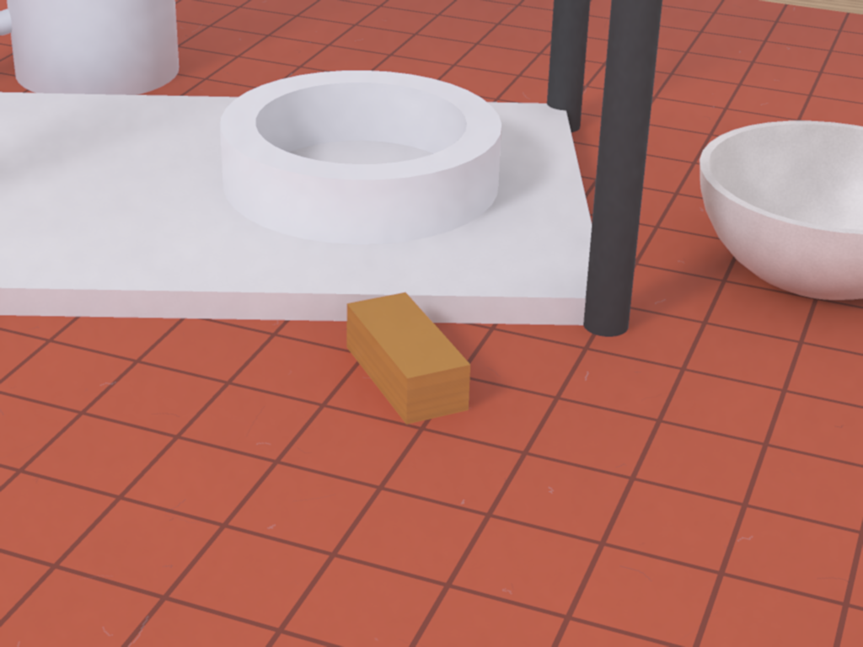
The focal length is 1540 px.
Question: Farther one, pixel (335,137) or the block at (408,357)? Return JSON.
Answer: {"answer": "pixel (335,137)"}

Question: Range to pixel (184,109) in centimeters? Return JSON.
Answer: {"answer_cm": 62.1}

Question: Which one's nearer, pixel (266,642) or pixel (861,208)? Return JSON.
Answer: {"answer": "pixel (266,642)"}

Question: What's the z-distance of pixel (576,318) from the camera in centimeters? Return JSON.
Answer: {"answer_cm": 49.7}

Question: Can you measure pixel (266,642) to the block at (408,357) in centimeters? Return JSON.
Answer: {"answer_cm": 11.1}

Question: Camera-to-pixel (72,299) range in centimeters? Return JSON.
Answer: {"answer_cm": 49.2}

